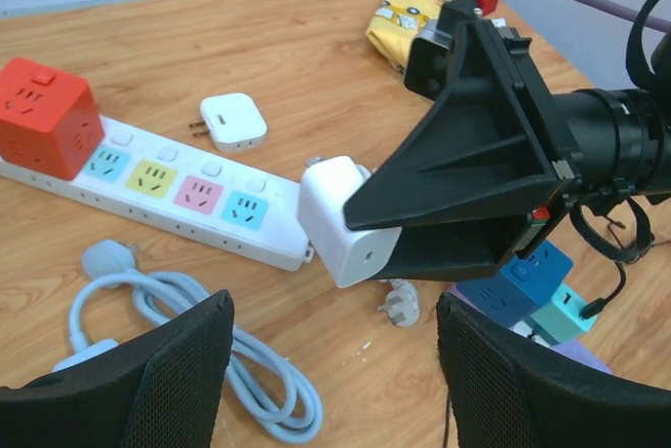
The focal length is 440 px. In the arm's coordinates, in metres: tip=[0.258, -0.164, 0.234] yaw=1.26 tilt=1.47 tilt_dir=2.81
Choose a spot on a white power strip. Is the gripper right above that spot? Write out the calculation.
White power strip: at (152, 180)
Where the gripper would land: (272, 423)
Error right in the image: about -0.123 m
Error up in the image: about 0.185 m
Image right, in the arm's axes = (cos(yaw), sin(yaw)) = (cos(1.26), sin(1.26)) = (0.306, 0.952)
Image up, in the arm's axes = (-sin(yaw), cos(yaw)) = (-0.952, 0.306)
Move = error right * image right + error up * image up = -0.123 * (0.306, 0.952) + 0.185 * (-0.952, 0.306) = (-0.214, -0.060) m
Goal = tip + move = (0.258, -0.164) + (-0.214, -0.060) = (0.044, -0.224) m
Length of the move = sqrt((-0.214)^2 + (-0.060)^2) = 0.222 m
Lined up (within 0.02 m)? 0.222 >= 0.02, so no
